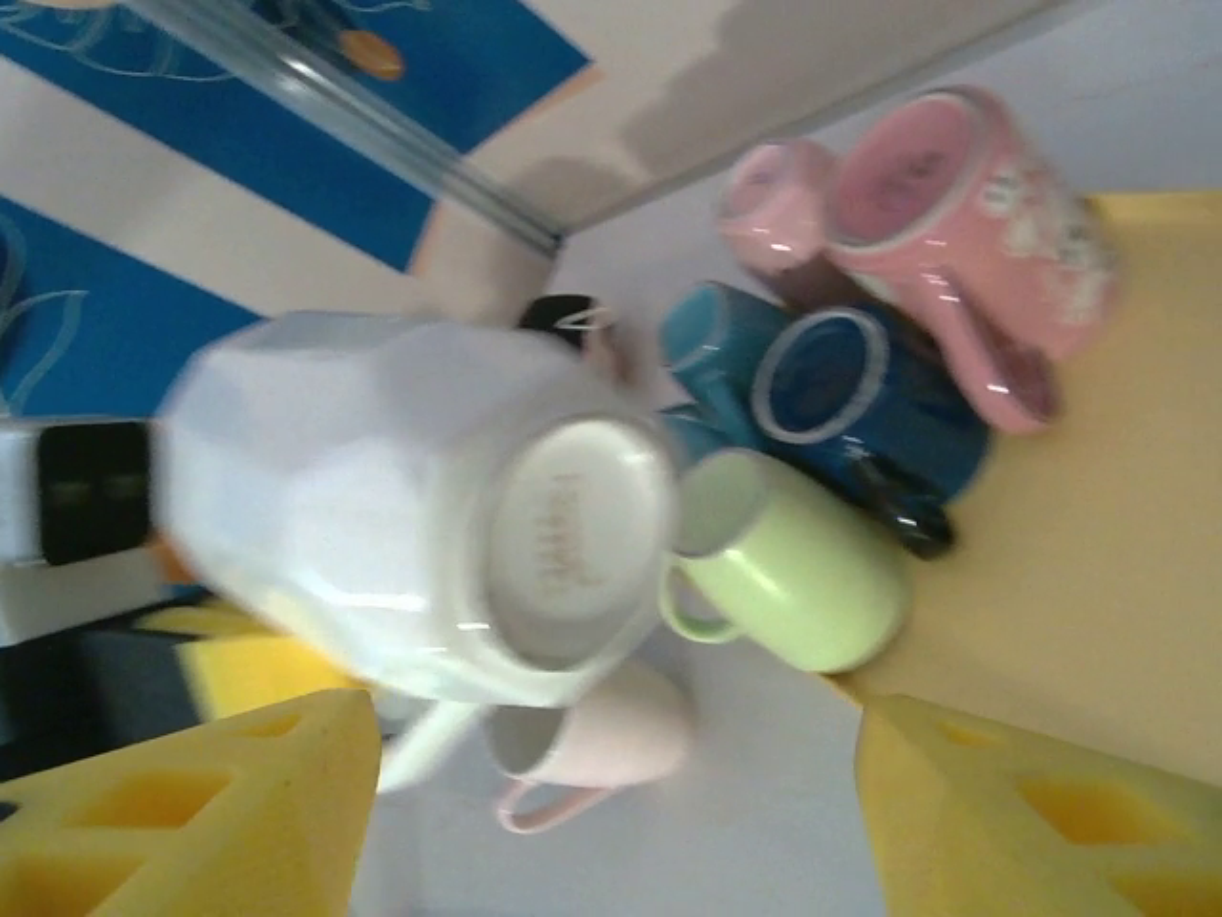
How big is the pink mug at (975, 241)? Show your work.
Real span ≈ 13.9 cm
Endpoints: (869, 130), (1077, 349)
Span in pixels = √((1077 − 869)² + (349 − 130)²) = 302 px
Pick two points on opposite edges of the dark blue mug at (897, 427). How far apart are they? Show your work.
Real span ≈ 11.3 cm
Endpoints: (775, 341), (970, 479)
Span in pixels = √((970 − 775)² + (479 − 341)²) = 239 px
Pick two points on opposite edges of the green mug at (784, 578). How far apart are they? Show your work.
Real span ≈ 8.1 cm
Endpoints: (766, 648), (811, 482)
Span in pixels = √((811 − 766)² + (648 − 482)²) = 172 px
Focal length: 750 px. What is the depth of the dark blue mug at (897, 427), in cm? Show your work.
Distance = focal length × real span ÷ span in pixels = 750 × 11.3 ÷ 239 = 35.5 cm
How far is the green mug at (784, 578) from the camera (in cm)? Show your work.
Distance = focal length × real span ÷ span in pixels = 750 × 8.1 ÷ 172 = 35.3 cm
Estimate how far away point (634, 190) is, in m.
0.784
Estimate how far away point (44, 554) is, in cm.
20.9
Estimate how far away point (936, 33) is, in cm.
49.8
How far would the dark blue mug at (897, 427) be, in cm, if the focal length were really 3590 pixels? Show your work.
Distance = focal length × real span ÷ span in pixels = 3590 × 11.3 ÷ 239 = 169.7 cm
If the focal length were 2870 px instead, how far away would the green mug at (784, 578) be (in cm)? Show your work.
Distance = focal length × real span ÷ span in pixels = 2870 × 8.1 ÷ 172 = 135.2 cm
